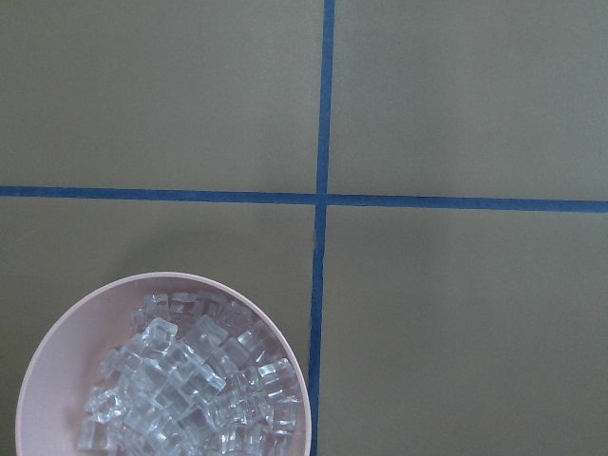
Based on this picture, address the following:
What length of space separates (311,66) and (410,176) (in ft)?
0.46

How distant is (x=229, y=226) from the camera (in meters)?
0.40

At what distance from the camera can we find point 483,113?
400mm

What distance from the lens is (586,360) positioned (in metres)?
0.37

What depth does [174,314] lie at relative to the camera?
0.35 meters

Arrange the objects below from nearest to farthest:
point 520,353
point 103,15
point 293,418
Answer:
point 293,418, point 520,353, point 103,15

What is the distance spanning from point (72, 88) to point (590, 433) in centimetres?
56.4

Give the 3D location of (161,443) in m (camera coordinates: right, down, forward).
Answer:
(-0.107, 0.161, 0.326)

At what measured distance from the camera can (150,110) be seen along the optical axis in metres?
0.42

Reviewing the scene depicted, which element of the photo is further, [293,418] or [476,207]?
[476,207]

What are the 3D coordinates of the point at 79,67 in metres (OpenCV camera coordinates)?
(-0.223, -0.157, 0.433)

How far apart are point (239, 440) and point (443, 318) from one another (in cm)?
19.5

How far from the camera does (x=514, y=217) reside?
388mm

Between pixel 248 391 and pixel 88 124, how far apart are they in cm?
29.4

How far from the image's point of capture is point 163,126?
1.377 ft

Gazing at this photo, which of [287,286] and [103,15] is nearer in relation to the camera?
[287,286]

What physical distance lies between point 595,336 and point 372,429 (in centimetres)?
20.6

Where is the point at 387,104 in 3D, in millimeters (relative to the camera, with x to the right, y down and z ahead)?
(76, -114, 407)

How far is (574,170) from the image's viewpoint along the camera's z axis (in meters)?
0.39

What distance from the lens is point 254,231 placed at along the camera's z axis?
402 millimetres

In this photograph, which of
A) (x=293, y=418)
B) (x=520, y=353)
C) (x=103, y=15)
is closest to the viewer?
(x=293, y=418)

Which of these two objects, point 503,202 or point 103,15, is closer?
point 503,202

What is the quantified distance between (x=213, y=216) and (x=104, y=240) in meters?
0.10
